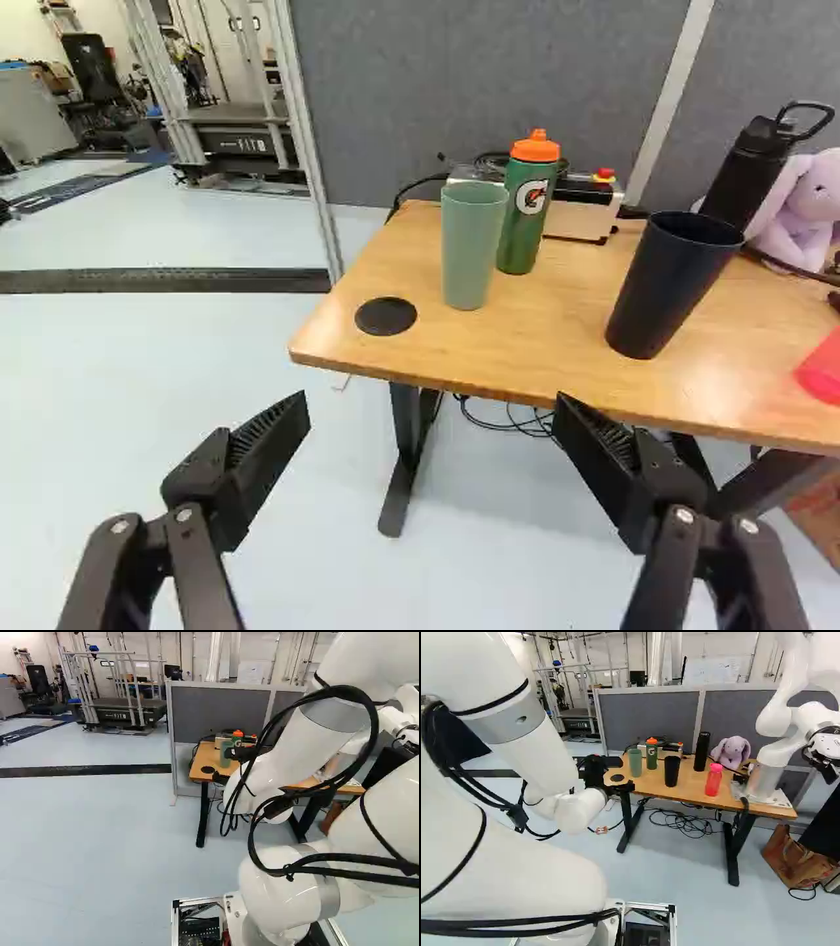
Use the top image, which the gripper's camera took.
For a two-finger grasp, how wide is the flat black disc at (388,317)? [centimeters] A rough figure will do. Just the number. 9
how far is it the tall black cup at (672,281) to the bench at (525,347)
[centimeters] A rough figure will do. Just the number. 18
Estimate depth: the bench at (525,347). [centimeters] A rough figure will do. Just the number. 42
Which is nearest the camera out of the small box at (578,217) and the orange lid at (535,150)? orange lid
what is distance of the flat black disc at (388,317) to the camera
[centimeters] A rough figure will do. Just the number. 47
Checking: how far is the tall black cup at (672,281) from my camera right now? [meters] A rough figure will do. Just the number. 0.32
